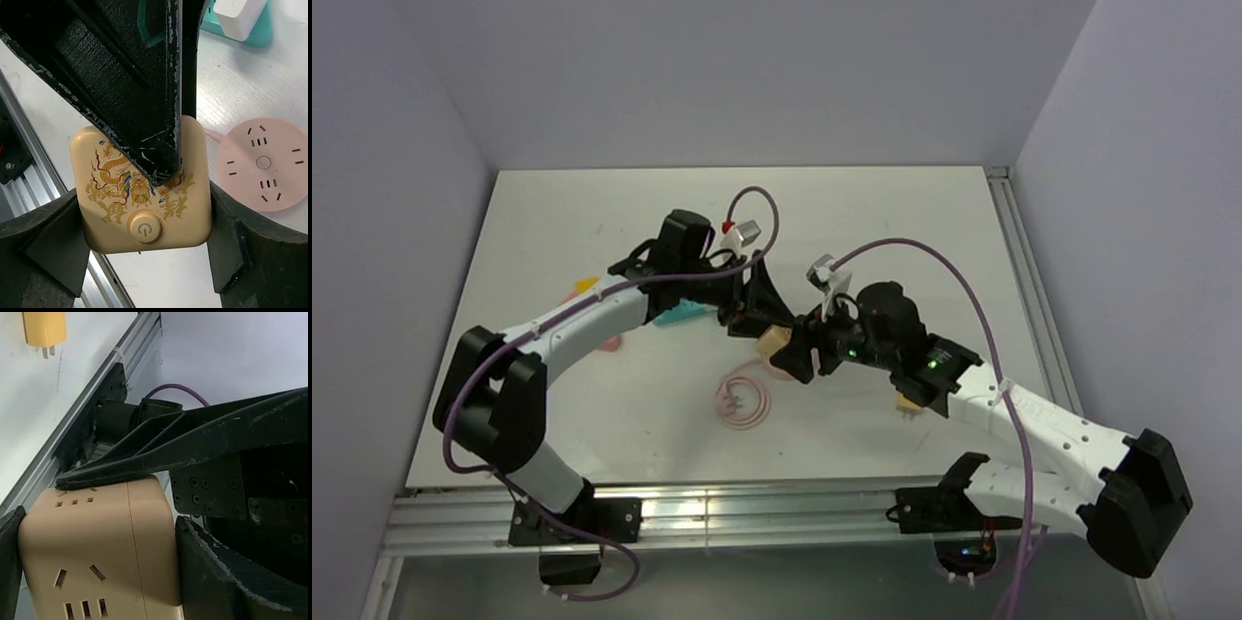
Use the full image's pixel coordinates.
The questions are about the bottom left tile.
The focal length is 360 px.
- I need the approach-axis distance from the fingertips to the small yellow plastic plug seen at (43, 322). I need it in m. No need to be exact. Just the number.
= 0.25
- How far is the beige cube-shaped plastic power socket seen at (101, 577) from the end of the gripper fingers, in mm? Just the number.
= 27
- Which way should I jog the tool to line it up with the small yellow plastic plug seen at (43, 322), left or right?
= left
